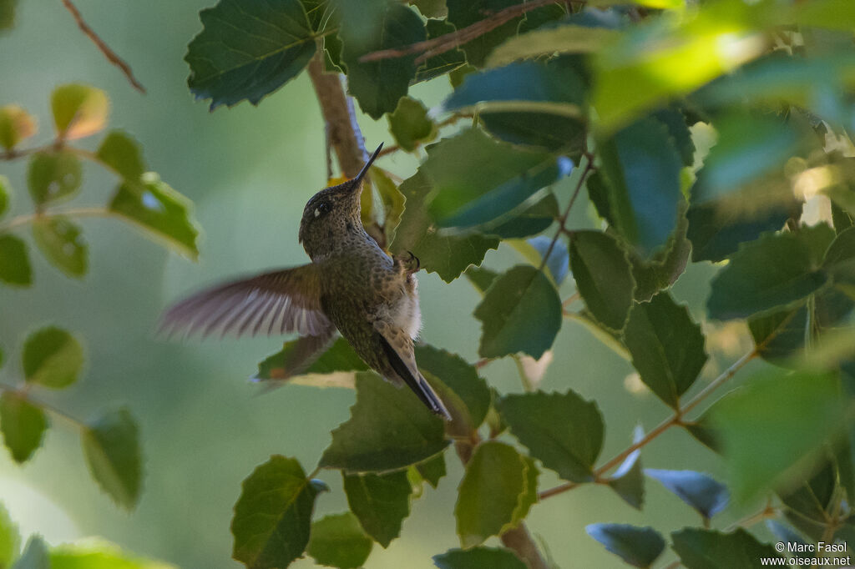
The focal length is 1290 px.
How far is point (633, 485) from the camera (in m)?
0.392
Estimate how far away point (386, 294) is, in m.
0.468
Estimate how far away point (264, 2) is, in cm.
34.5
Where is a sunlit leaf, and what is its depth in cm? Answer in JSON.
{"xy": [384, 430], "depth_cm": 37.4}
